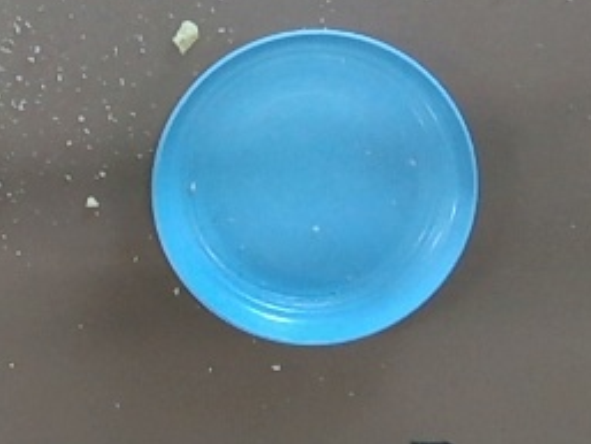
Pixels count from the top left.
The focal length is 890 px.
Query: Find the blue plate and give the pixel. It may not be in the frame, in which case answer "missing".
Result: (316, 185)
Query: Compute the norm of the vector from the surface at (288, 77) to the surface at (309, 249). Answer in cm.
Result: Approx. 11.2 cm.
